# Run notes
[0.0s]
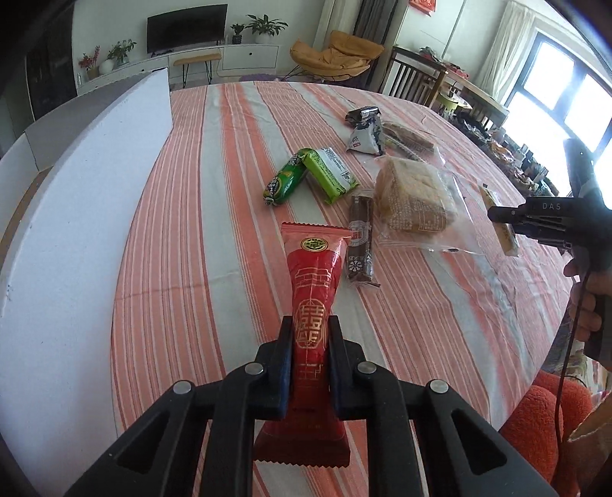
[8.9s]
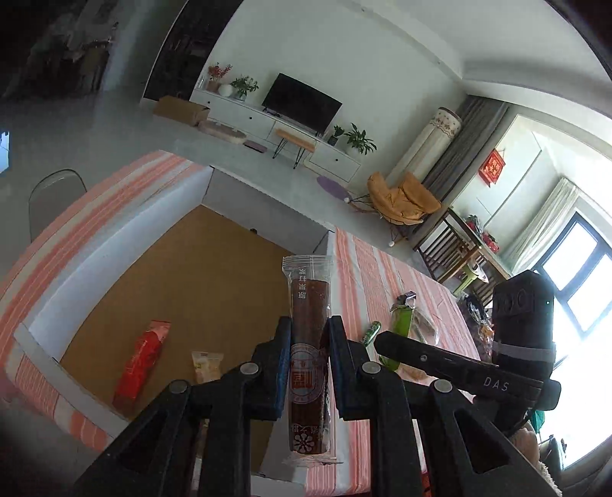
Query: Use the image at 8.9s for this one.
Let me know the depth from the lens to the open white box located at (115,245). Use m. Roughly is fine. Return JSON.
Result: {"estimate_m": 0.23}
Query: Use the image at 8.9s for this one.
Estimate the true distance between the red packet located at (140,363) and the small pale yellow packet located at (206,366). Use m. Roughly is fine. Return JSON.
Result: {"estimate_m": 0.09}
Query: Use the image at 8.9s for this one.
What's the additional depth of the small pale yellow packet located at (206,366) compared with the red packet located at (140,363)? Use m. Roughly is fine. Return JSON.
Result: {"estimate_m": 0.06}
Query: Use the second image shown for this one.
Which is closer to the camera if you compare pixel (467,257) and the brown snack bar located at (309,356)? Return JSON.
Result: {"estimate": "brown snack bar located at (309,356)"}
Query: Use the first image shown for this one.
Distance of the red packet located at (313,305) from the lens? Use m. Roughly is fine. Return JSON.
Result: {"estimate_m": 0.10}
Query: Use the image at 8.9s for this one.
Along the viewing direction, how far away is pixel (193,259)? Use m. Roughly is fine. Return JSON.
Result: {"estimate_m": 0.38}
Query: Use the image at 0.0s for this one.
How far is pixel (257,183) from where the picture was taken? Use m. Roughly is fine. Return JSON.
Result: {"estimate_m": 0.22}
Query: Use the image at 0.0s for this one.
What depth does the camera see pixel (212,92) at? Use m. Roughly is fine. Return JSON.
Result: {"estimate_m": 0.35}
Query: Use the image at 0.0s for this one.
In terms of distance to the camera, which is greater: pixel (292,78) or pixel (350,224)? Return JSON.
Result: {"estimate": "pixel (292,78)"}
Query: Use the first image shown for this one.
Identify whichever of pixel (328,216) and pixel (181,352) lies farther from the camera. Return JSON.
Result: {"estimate": "pixel (328,216)"}
